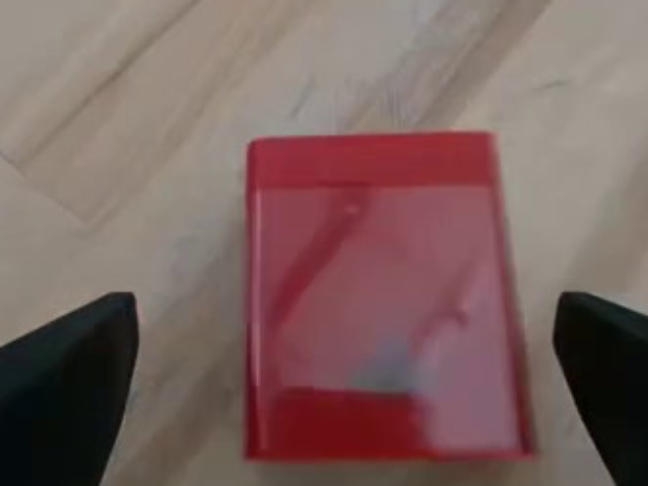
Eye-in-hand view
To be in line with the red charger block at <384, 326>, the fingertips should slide 0.2 inches right.
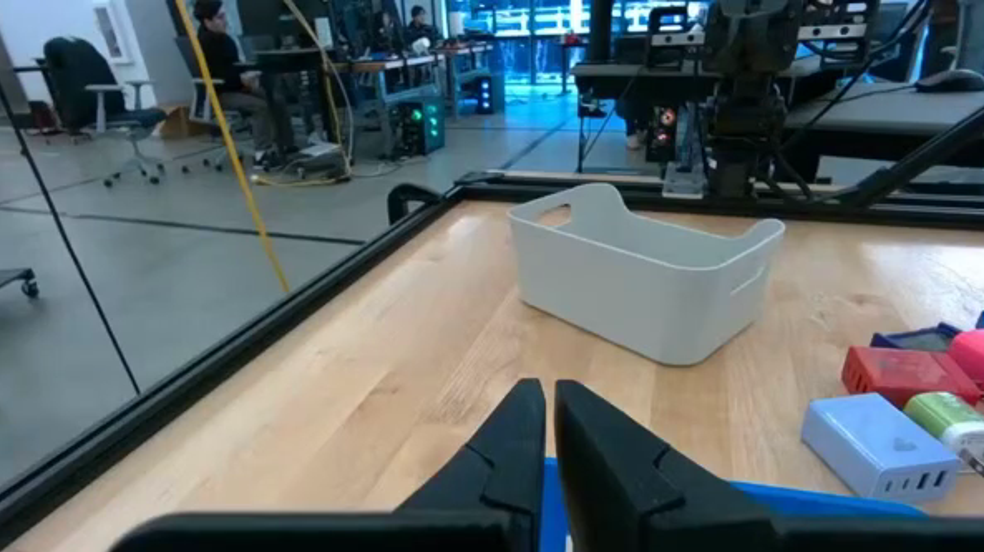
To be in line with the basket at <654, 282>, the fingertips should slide 4.0 inches right.
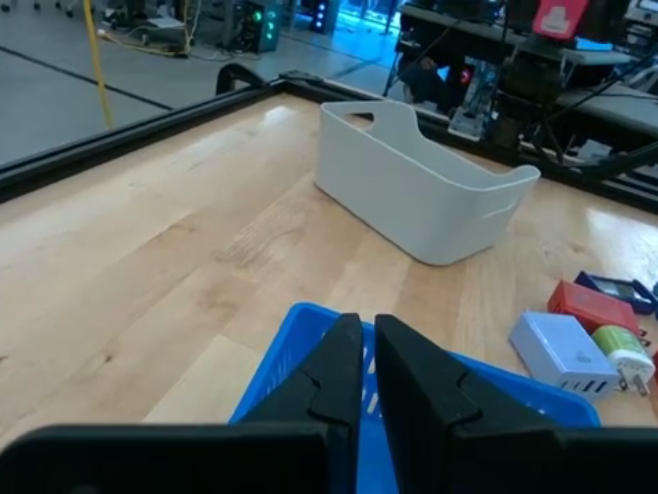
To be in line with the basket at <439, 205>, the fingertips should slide 3.3 inches right.
